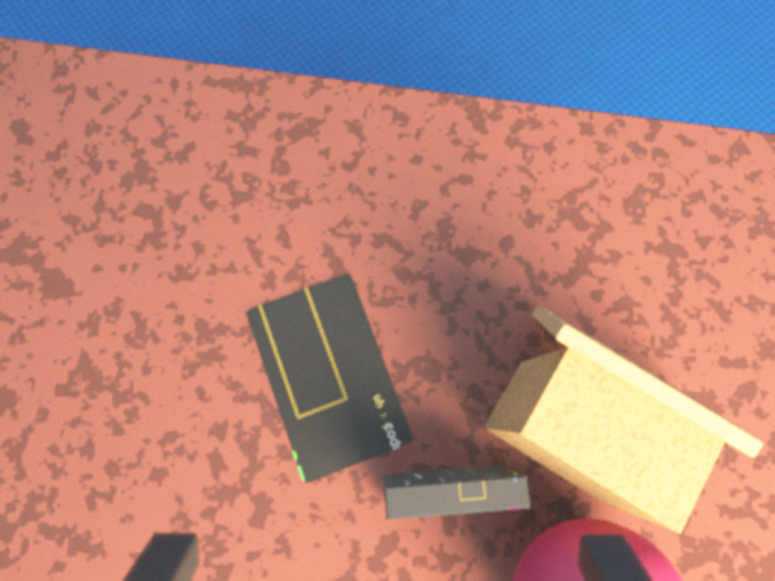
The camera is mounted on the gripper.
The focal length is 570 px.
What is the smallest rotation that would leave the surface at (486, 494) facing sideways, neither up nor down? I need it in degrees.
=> Approx. 90 degrees
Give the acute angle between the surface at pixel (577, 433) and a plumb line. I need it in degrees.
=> Approx. 90 degrees
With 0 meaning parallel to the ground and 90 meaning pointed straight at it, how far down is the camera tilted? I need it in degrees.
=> Approx. 78 degrees
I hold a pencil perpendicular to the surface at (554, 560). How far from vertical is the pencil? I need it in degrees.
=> Approx. 65 degrees
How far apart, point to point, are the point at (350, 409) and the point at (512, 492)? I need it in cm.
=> Approx. 8 centimeters
